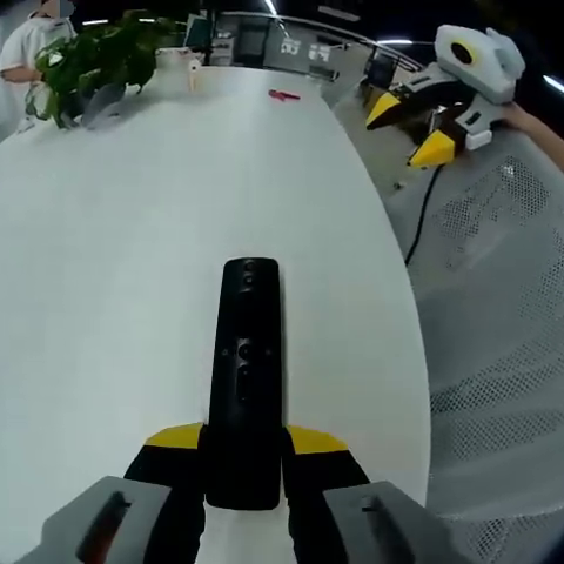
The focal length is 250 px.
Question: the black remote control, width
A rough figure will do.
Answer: 34 millimetres

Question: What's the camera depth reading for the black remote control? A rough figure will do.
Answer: 101 millimetres

